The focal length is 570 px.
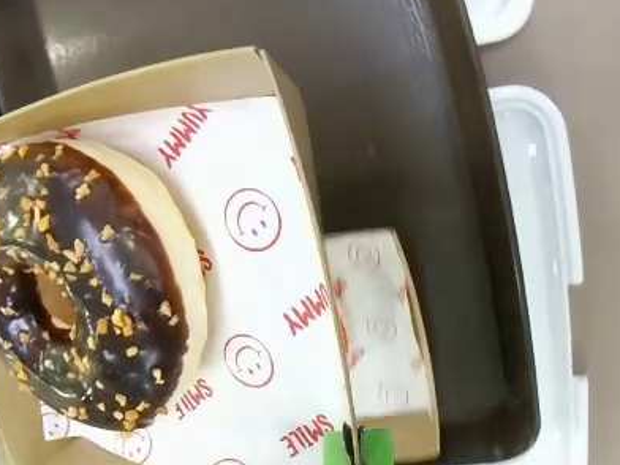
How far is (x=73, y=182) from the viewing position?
0.453 feet

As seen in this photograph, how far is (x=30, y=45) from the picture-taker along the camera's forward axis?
0.33m

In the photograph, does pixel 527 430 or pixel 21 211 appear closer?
pixel 21 211

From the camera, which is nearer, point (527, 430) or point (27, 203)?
point (27, 203)

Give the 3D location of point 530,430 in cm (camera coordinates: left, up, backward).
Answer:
(-12.4, -10.8, -29.0)

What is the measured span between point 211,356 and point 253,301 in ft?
0.08

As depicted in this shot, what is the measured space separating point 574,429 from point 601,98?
1.070ft

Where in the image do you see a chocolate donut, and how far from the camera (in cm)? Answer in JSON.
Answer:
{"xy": [78, 304], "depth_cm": 14.3}

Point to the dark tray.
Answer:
(277, 37)

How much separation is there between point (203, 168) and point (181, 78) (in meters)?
0.03

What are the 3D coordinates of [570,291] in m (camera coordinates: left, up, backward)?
(-0.248, -0.052, -0.506)

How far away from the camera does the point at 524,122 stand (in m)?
0.47

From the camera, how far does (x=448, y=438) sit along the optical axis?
0.33 m

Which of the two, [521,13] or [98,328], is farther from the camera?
[521,13]

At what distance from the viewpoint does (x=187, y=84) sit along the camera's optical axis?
0.14m

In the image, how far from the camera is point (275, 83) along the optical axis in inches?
5.00

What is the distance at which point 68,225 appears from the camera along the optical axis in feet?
0.45

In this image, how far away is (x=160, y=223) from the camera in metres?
0.14

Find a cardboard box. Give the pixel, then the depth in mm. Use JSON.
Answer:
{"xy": [277, 226], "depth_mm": 147}

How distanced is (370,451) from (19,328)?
0.11m
